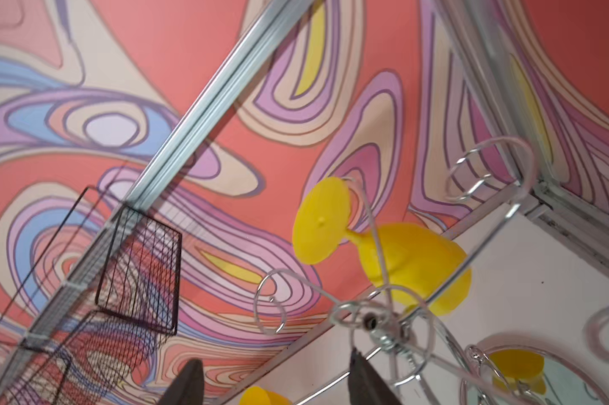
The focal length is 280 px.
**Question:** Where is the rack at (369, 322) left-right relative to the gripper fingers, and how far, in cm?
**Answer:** 6.2 cm right

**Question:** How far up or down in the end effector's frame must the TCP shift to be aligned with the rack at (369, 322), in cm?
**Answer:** 4.7 cm down

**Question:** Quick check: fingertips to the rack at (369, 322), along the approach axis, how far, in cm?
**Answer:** 6.4 cm

